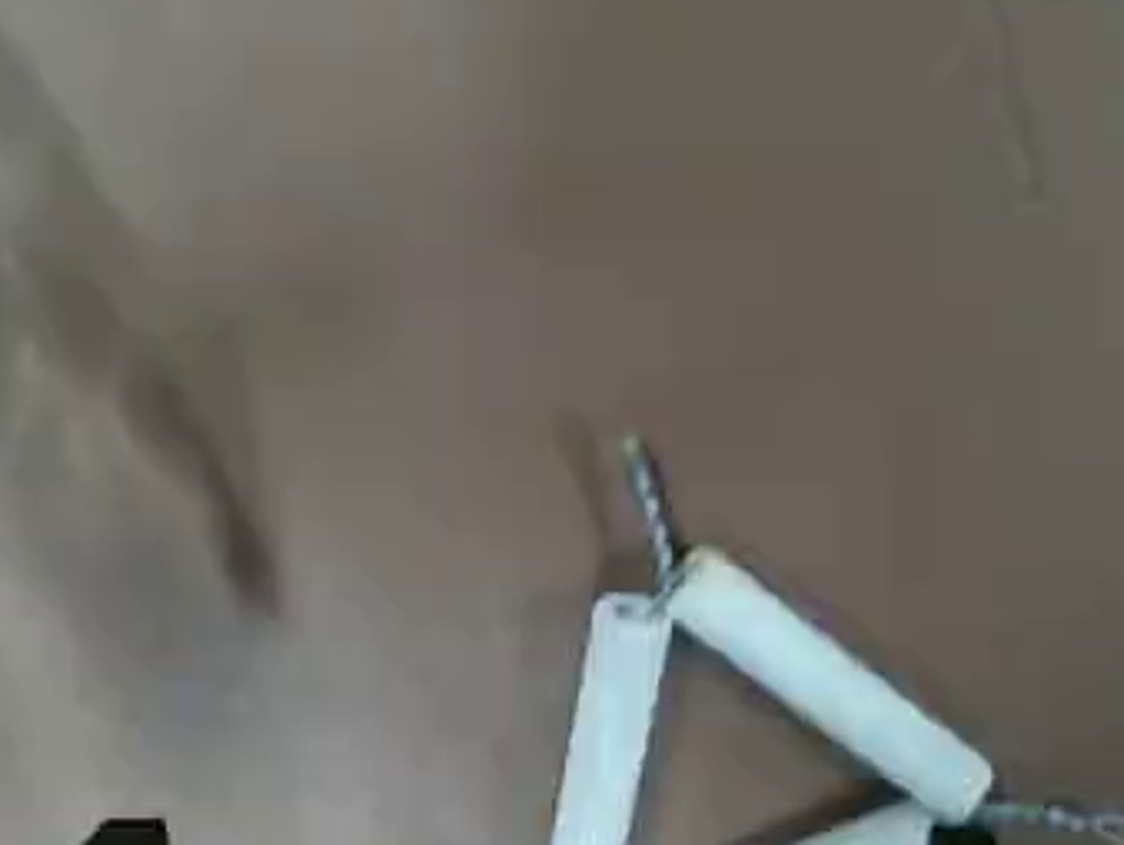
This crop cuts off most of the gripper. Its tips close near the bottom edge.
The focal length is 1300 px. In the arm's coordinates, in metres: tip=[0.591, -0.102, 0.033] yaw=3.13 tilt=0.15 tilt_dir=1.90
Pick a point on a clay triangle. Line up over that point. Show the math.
Clay triangle: at (736, 773)
Going straight down, the gripper lands at: (559, 702)
Error right in the image ≈ 0.026 m
Error up in the image ≈ -0.013 m
Image right, in the arm's axes = (cos(yaw), sin(yaw)) = (cos(3.13), sin(3.13)) = (-1.000, 0.012)
Image up, in the arm's axes = (-sin(yaw), cos(yaw)) = (-0.012, -1.000)
Move = error right × image right + error up × image up = 0.026 × (-1.000, 0.012) + (-0.013) × (-0.012, -1.000) = (-0.026, 0.013) m
New position = tip + move = (0.591, -0.102) + (-0.026, 0.013) = (0.565, -0.089) m
Distance to move = √((-0.026)² + 0.013²) = 0.029 m
Lined up before the move (within 0.02 m)? 0.029 ≥ 0.02, so no
